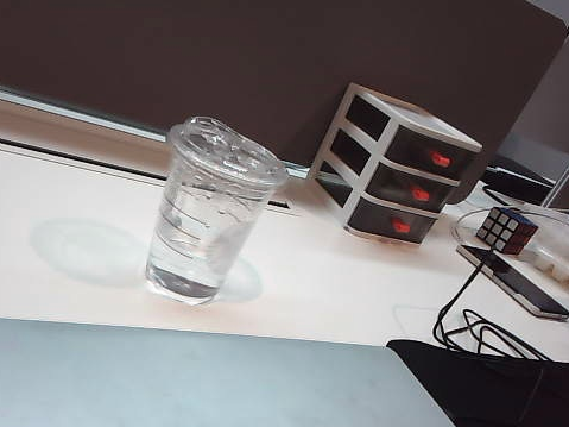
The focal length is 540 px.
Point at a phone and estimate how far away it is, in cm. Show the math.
Location: (498, 270)
Edge pixels: (465, 245), (559, 319)
Span in the image = √((559 - 465)² + (319 - 245)²) = 120 px
Actual span ≈ 16.4 cm
Distance = focal length · actual span / span in the image = 540 · 16.4 / 120 = 73.8 cm
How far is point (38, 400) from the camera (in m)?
0.269
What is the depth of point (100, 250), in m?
0.449
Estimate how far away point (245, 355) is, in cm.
36.6
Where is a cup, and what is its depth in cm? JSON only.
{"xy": [223, 179], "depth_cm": 36.6}
